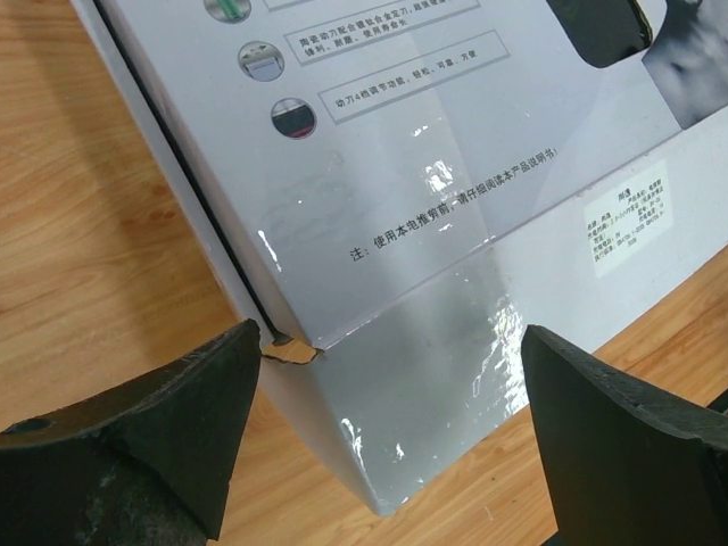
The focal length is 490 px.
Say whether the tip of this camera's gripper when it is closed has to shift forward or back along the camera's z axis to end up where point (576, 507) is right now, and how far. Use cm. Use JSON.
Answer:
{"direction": "back", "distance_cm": 4.6}

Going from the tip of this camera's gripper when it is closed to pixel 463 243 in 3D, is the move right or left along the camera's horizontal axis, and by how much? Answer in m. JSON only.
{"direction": "right", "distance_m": 0.023}

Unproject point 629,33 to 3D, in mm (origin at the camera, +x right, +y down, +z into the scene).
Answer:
(108, -97, 192)

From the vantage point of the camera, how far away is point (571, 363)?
10.7cm

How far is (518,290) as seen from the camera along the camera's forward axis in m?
0.160

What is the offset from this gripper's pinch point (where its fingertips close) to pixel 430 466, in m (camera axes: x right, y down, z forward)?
(0.012, 0.042, 0.003)

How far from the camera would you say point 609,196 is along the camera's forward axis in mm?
173

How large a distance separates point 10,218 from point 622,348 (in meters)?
0.350

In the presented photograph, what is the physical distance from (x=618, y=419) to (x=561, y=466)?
3.5 cm

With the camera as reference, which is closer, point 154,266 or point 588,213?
point 588,213

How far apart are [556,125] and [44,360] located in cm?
22.1

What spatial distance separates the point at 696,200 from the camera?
195 millimetres

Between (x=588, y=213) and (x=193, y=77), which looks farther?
(x=588, y=213)

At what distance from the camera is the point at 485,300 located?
15.5 centimetres

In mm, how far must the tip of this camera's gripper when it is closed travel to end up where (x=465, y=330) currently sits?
24

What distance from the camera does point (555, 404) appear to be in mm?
116

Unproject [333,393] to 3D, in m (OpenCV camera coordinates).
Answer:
(-0.008, 0.033, 0.137)

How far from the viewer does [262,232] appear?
0.460 ft

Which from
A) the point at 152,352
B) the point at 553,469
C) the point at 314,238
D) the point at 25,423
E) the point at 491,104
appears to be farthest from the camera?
the point at 152,352

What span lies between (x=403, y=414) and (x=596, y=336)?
0.275ft

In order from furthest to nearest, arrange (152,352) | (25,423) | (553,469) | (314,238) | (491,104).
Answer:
(152,352)
(491,104)
(314,238)
(553,469)
(25,423)

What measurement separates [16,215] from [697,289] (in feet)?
1.385

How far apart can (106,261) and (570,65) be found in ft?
0.667

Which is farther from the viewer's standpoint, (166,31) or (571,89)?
(571,89)

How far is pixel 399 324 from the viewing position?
0.472ft

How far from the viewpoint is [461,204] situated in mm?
155

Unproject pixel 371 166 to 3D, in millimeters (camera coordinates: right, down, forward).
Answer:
(2, -32, 150)
